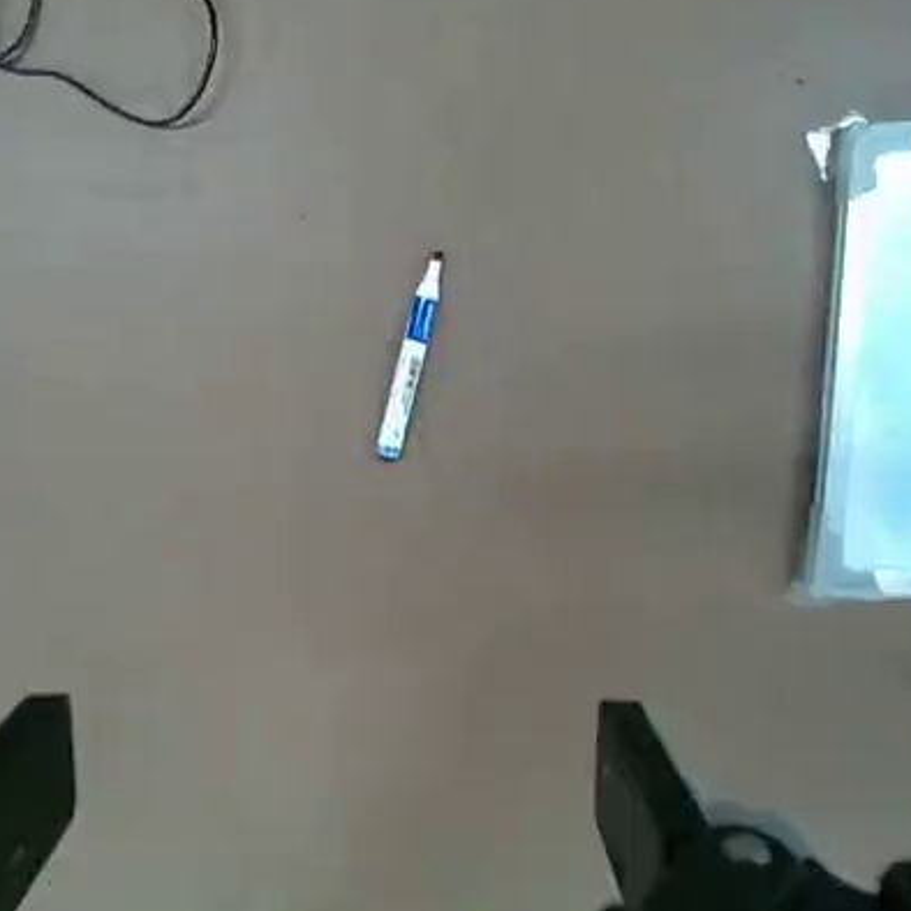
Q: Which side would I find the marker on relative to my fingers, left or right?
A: right
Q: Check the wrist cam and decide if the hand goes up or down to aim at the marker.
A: up
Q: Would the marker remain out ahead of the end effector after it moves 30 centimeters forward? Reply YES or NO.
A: YES
